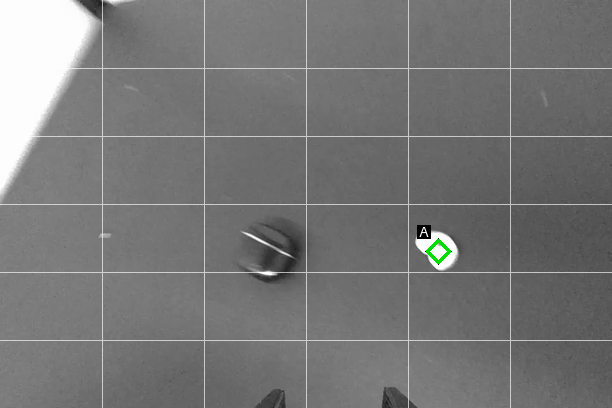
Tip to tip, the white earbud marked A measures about 32 millimeters.
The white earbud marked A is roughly 22 millimeters across.
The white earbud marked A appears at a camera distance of 268 millimeters.
